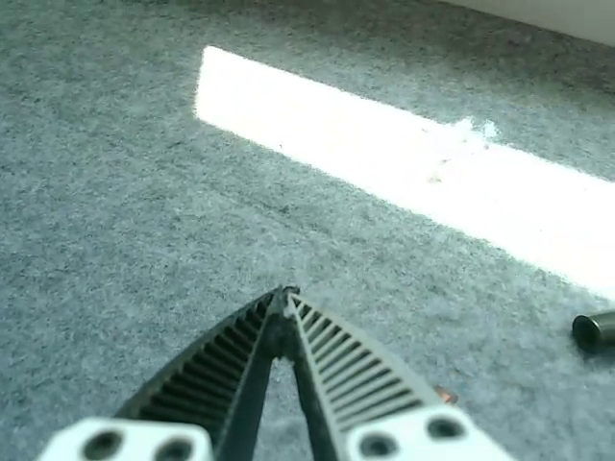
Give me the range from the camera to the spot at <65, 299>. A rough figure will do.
Somewhere near 22 cm.
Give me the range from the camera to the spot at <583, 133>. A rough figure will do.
Somewhere near 30 cm.
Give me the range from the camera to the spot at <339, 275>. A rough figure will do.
Somewhere near 23 cm.
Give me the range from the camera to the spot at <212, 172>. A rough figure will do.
Somewhere near 27 cm.
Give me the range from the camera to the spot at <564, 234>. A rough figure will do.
Somewhere near 25 cm.
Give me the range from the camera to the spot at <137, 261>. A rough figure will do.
Somewhere near 23 cm.
